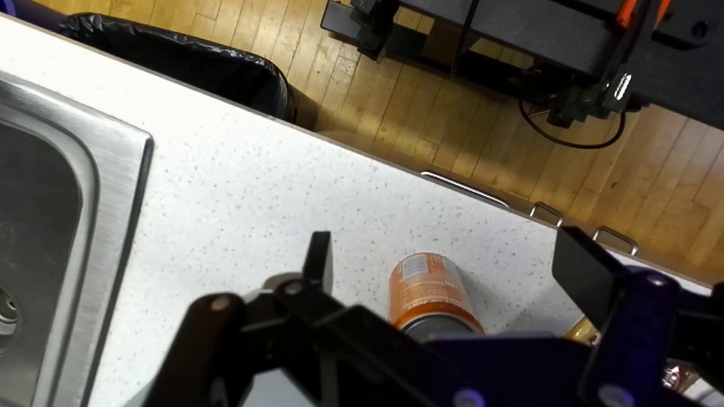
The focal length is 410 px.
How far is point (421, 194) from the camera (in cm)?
30.7
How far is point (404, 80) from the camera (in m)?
1.056
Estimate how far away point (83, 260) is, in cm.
32.7
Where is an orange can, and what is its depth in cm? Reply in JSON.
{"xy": [431, 306], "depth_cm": 23.9}
